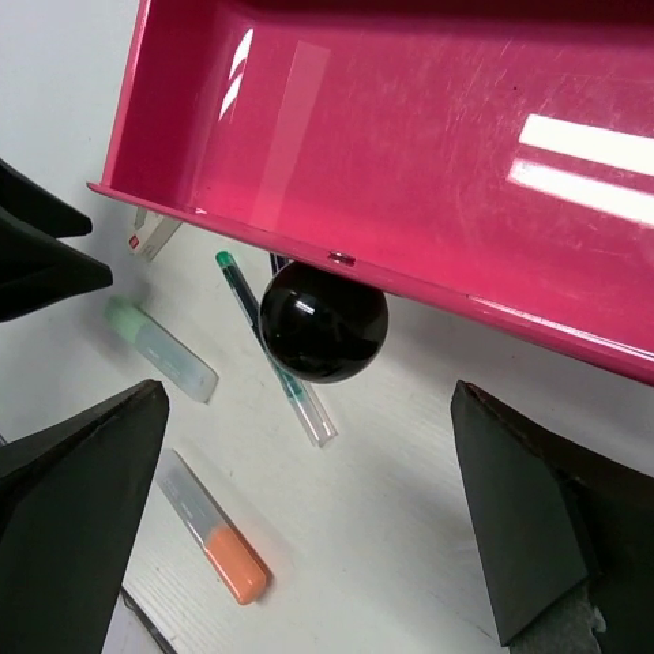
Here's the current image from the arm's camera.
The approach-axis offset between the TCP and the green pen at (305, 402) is 8.2 cm.
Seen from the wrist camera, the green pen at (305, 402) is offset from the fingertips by 0.9 cm left.
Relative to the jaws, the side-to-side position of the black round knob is 0.4 cm right.
